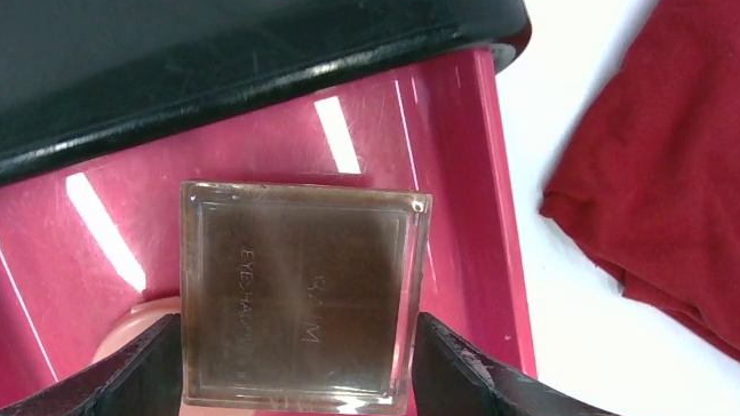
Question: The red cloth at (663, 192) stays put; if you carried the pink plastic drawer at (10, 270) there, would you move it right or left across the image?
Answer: right

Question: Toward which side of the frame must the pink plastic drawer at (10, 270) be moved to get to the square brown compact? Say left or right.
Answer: right

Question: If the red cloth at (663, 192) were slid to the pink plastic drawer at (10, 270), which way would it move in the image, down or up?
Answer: down

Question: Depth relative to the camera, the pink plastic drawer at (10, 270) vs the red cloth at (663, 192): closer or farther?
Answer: closer

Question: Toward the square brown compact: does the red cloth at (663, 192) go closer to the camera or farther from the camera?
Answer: closer

